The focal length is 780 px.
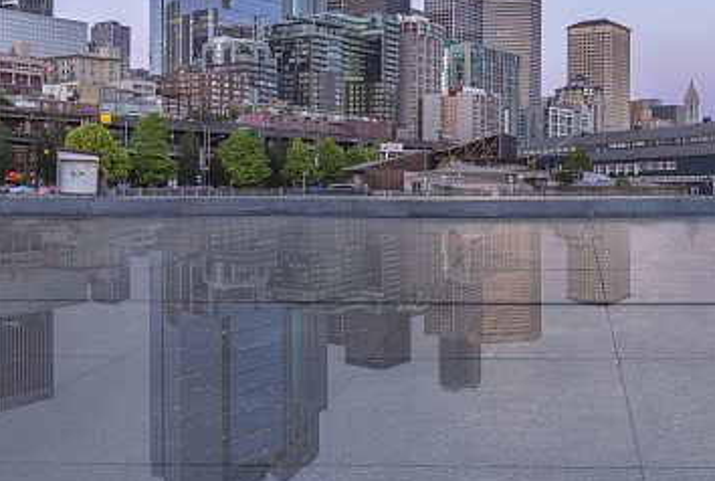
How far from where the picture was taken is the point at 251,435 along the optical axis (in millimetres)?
6535

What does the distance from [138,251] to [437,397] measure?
1359 centimetres

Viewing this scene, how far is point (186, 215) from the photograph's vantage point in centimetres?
3319

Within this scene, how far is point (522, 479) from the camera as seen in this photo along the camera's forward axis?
210 inches

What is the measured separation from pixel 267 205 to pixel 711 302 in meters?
25.4

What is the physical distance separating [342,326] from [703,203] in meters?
24.6

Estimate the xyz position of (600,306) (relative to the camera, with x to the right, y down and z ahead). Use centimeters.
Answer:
(347, 97, 1100)

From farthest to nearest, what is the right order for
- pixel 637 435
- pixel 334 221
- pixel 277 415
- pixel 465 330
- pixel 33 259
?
pixel 334 221, pixel 33 259, pixel 465 330, pixel 277 415, pixel 637 435

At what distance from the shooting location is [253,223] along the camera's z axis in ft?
94.2

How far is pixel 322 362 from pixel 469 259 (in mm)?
8751

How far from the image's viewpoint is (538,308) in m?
11.0

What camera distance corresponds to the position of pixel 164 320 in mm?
11014

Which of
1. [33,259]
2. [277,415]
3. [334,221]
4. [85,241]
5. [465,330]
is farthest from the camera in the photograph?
[334,221]

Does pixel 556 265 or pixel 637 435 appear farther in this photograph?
pixel 556 265

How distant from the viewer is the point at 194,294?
42.3 ft

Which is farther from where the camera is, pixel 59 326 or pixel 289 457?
pixel 59 326

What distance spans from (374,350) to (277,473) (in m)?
3.27

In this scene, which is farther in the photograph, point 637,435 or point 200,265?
point 200,265

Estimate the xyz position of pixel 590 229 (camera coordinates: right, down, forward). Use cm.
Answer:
(753, -28, 2478)

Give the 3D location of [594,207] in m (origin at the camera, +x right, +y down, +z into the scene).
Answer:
(9.43, -1.23, 30.39)

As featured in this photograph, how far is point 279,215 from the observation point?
32.8 meters

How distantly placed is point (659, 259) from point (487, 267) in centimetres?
393

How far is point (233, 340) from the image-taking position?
9.56 meters
